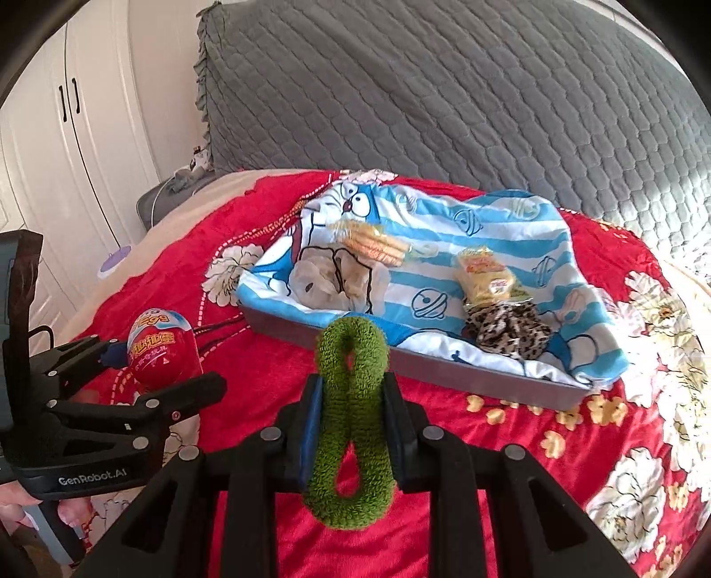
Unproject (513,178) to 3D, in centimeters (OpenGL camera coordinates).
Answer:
(31.9, 26.5, -42.9)

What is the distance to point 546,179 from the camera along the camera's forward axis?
1.313ft

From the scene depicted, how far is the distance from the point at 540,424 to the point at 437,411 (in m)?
0.084

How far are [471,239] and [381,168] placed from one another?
12.78 inches

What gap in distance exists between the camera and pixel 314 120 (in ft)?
1.641

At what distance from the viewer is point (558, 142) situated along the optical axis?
0.342 meters

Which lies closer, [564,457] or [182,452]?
[182,452]

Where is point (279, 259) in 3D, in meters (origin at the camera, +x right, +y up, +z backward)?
(-0.075, 0.051, -0.264)

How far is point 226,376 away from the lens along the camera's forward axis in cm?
22.0

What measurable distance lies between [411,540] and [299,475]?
0.395 ft

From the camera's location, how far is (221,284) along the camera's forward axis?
0.990ft

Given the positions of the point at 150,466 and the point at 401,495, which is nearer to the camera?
the point at 150,466

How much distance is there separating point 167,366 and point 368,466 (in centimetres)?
11.6

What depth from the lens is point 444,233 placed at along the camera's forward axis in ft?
1.054

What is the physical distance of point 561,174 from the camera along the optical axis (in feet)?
1.237

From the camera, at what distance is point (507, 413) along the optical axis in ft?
0.551

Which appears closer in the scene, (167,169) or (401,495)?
(401,495)

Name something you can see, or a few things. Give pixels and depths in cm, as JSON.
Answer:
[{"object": "beige scrunchie", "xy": [338, 280], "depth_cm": 23.8}, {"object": "grey tray", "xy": [413, 360], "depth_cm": 18.3}, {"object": "grey quilted headboard", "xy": [445, 98], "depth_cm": 38.8}, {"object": "blue cartoon towel", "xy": [489, 231], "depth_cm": 29.0}, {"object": "green fuzzy scrunchie", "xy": [351, 423], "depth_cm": 9.9}, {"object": "leopard scrunchie", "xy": [507, 329], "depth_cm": 17.5}]
